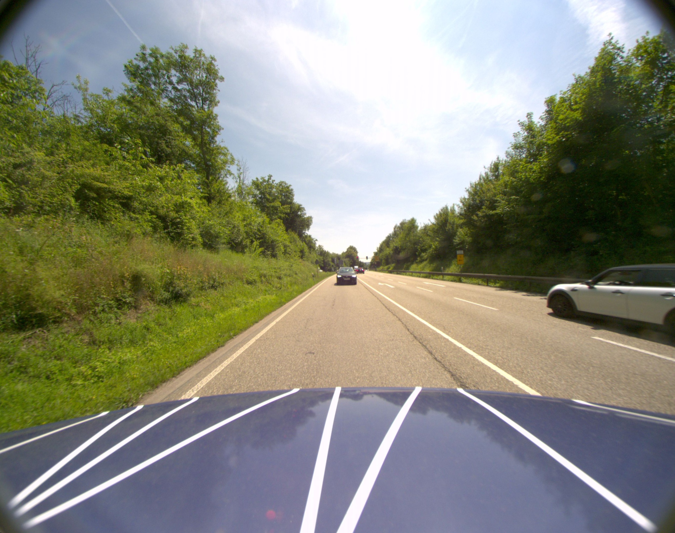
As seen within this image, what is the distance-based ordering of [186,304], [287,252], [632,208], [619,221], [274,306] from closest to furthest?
[186,304]
[274,306]
[632,208]
[619,221]
[287,252]

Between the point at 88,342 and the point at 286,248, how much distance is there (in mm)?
23581

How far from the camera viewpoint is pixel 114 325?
4.98m

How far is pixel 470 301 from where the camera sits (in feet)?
33.8

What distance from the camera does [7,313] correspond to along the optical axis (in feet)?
11.9

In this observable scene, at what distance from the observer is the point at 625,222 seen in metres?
11.9

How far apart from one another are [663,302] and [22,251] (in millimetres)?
12306

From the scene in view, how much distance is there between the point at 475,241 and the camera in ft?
88.0

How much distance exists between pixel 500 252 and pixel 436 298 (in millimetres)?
14672

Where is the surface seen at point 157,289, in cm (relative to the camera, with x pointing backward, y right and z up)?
(-649, -496, -54)

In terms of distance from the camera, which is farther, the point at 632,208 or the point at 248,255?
the point at 248,255

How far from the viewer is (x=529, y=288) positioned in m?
13.2

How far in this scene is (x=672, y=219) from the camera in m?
9.91

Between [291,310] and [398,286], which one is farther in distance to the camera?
[398,286]

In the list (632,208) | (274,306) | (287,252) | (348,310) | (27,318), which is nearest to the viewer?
(27,318)

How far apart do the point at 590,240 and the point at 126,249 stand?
20734 millimetres

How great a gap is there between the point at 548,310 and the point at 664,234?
790 cm

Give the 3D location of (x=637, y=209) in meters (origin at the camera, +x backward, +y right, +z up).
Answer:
(-11.37, 14.30, 2.86)

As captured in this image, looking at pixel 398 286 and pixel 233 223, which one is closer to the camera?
pixel 233 223

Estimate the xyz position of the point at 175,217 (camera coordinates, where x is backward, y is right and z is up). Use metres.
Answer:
(-9.93, -6.84, 2.17)

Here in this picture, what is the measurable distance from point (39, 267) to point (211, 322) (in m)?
3.67

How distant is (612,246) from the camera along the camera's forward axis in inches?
466

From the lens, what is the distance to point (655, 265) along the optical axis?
966cm
